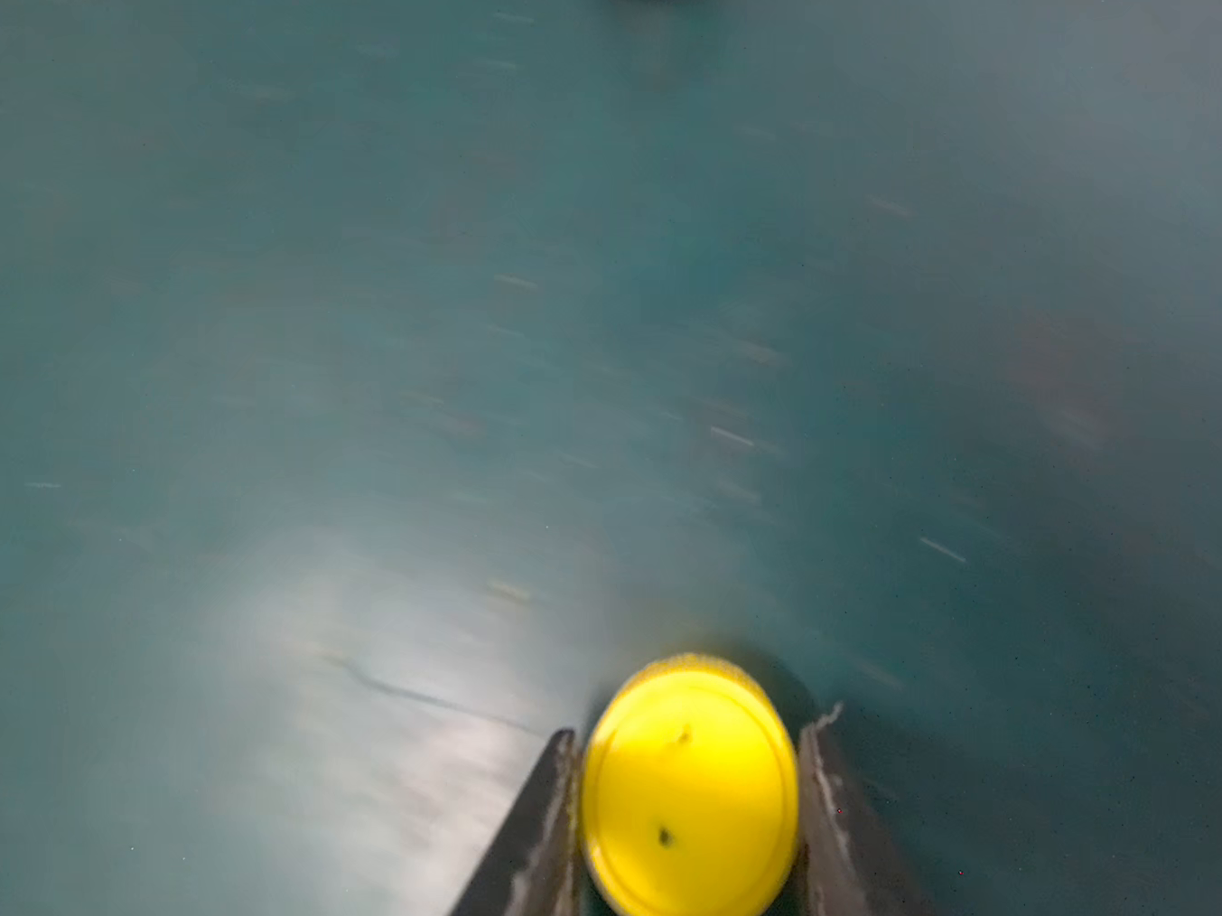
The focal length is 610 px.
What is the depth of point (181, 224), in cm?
13.0
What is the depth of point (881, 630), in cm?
10.5
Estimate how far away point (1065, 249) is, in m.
0.121
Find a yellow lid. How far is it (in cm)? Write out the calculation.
Location: (687, 772)
Edges: (582, 799), (797, 799)
Apparent size = 797 - 582 = 215 px
Physical size: about 3.0 cm
Distance from the camera = focal length * physical size / apparent size = 610 * 3.0 / 215 = 8.5 cm
